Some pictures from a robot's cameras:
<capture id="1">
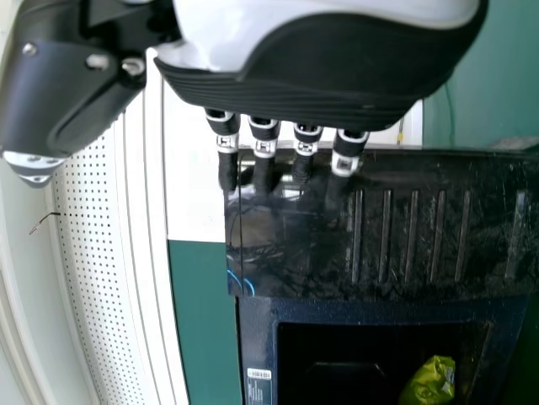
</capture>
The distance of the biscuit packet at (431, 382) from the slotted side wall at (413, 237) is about 18.0 cm.
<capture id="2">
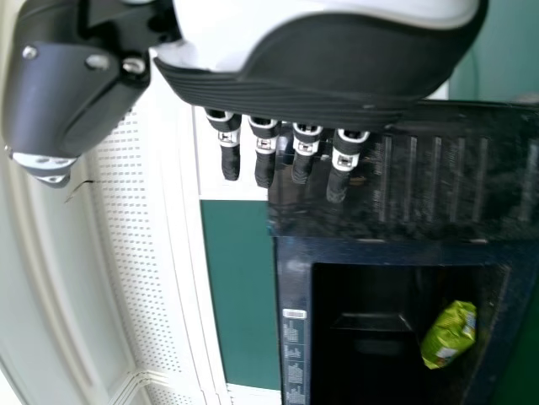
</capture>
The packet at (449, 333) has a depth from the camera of 29.2 cm.
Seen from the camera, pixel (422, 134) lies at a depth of 20.6 cm.
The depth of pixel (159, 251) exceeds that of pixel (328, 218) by 54.0 cm.
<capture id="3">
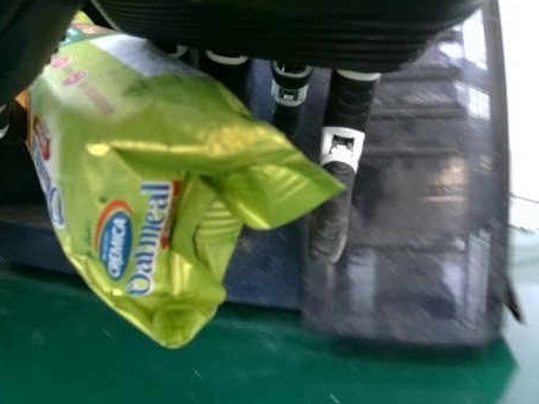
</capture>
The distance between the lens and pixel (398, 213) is 18.5 cm.
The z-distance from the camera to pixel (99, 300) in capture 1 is 71.8 cm.
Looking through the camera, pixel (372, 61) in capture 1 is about 6.4 cm away.
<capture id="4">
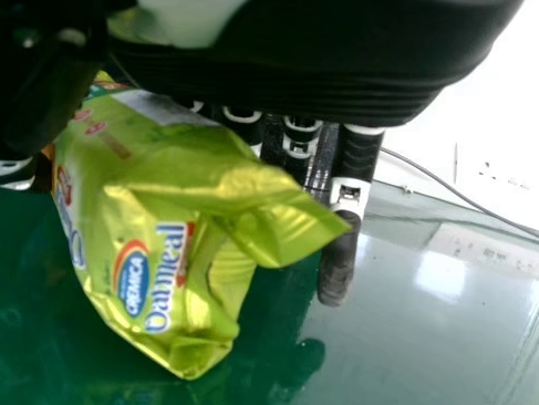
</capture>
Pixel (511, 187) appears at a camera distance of 55.9 cm.
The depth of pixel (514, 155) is 54.8 cm.
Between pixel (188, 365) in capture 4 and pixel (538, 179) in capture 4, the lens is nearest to pixel (188, 365) in capture 4.
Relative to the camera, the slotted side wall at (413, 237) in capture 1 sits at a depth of 19.5 cm.
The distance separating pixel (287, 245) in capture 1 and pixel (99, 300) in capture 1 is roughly 76.2 cm.
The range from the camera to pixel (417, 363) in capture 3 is 19.0 cm.
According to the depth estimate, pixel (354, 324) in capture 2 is 58.5 cm from the camera.
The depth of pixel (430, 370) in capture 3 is 18.3 cm.
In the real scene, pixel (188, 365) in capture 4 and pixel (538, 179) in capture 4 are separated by 63.3 cm, point to point.
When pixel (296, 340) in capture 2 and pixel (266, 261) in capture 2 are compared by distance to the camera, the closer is pixel (296, 340) in capture 2.
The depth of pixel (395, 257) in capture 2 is 24.7 cm.
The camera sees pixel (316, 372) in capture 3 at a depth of 18.5 cm.
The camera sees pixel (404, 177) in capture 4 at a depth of 57.5 cm.
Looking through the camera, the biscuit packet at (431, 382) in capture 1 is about 26.3 cm away.
